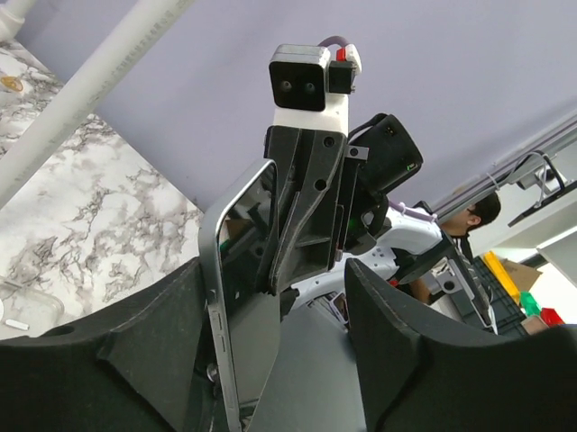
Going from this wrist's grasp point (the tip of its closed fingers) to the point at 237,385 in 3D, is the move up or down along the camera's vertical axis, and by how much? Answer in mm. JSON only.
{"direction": "down", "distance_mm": 62}

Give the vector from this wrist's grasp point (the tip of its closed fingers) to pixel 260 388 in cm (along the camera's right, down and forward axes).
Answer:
(-1.1, 7.6, 5.0)

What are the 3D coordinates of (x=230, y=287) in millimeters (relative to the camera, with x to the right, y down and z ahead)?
(-26, 28, 148)

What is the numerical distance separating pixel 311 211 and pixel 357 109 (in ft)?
1.738

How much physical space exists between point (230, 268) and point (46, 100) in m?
0.599

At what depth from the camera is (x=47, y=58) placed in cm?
63.3

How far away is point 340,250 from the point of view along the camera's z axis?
27.2 cm

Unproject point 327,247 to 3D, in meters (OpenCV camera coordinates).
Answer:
(0.026, 0.019, 0.253)

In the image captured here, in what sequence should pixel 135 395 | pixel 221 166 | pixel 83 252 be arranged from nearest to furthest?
1. pixel 135 395
2. pixel 83 252
3. pixel 221 166

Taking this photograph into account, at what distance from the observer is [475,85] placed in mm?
672

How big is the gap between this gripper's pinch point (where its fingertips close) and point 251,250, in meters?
0.022

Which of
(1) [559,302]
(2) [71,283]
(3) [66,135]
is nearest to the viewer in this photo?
(3) [66,135]

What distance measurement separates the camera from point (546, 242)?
2.660 meters

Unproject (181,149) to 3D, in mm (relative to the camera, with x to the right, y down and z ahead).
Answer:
(-228, -147, 731)

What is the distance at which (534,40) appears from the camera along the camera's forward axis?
2.068 feet

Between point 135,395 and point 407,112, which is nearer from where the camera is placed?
point 135,395

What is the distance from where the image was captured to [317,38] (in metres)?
0.629

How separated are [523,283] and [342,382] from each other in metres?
2.287

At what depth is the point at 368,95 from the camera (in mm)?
682

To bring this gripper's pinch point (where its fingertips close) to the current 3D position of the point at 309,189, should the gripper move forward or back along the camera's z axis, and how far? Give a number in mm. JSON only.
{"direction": "forward", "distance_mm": 85}

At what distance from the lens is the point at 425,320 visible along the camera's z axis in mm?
80

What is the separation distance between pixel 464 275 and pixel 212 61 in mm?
622

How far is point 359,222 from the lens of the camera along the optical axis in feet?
1.220

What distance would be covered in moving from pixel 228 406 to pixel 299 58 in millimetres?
220

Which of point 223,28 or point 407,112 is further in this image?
point 407,112

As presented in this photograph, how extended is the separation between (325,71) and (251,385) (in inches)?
8.13

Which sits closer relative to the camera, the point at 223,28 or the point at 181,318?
the point at 181,318
